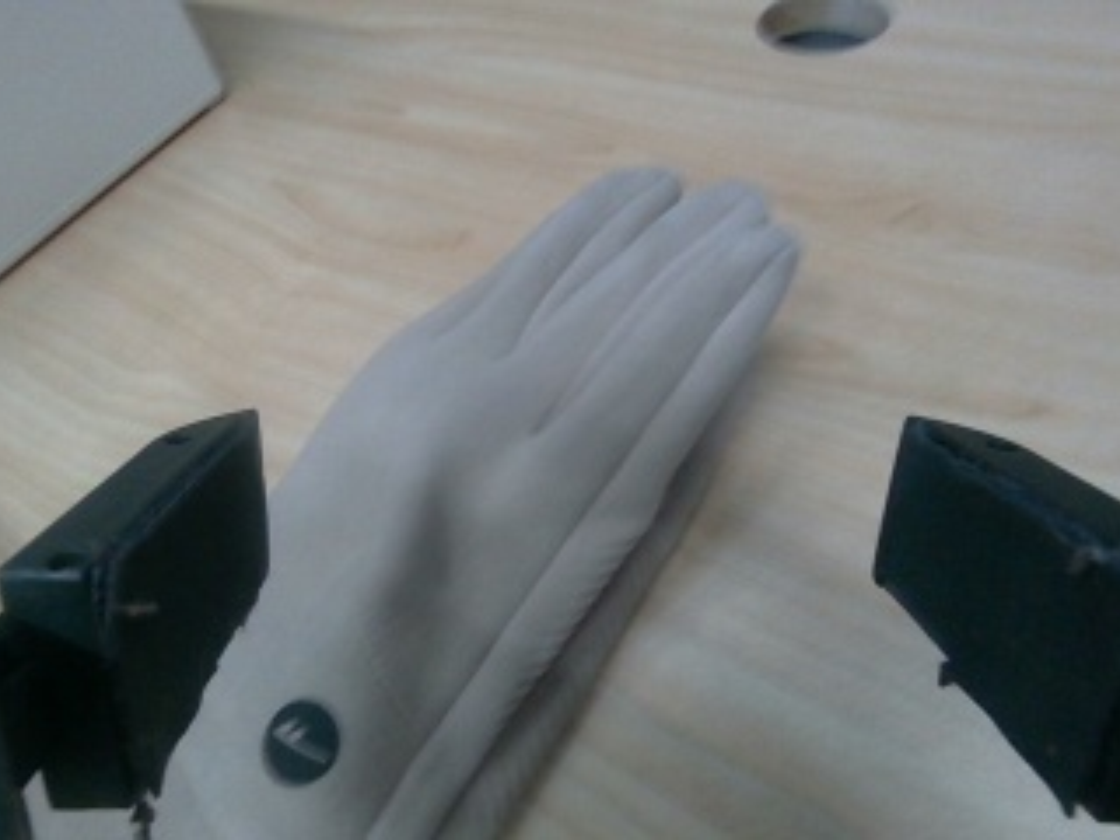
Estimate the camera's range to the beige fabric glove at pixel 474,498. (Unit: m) 0.172 m.
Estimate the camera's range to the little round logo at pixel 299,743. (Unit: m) 0.150 m.
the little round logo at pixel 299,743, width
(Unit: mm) 15 mm.
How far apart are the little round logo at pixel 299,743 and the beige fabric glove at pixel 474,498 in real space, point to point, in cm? 6.2 cm.
